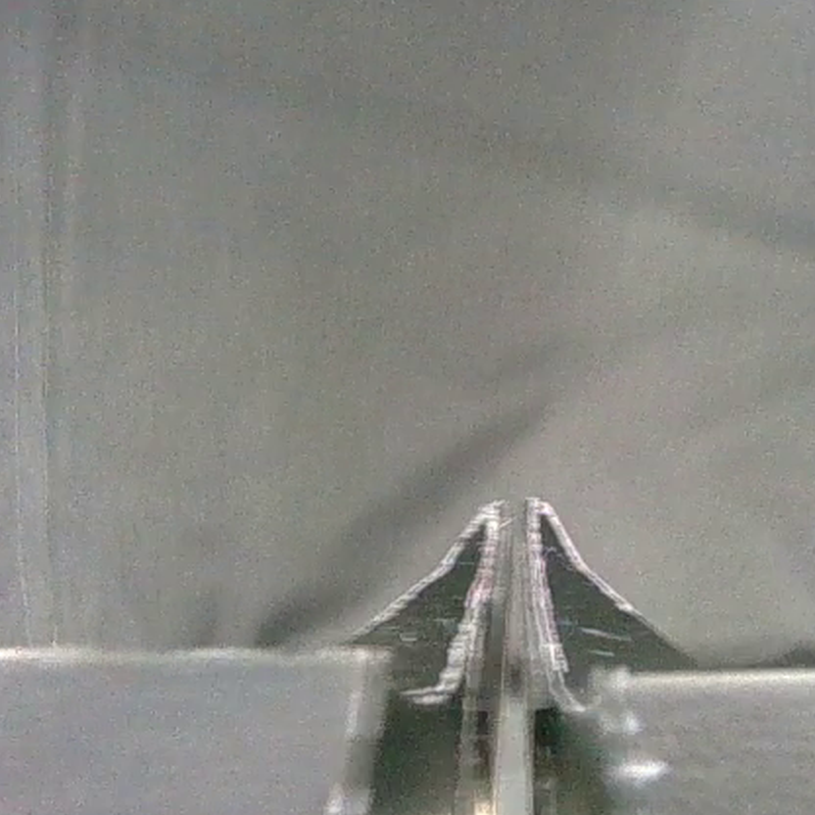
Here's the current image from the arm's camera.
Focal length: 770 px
Looking down from my wrist, is the black cloth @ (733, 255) off to my left? (yes/no)
Answer:
no
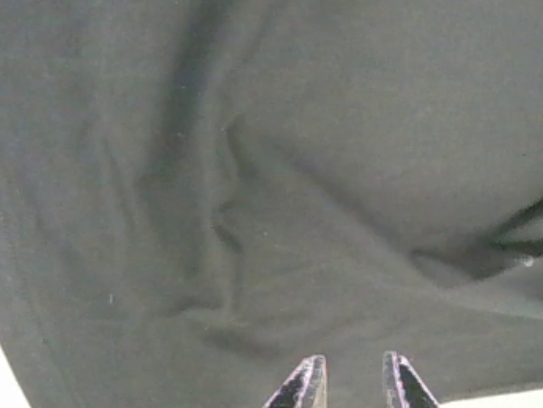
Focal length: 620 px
Looking down from my wrist, is the cloth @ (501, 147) off to my left? (yes/no)
Answer:
no
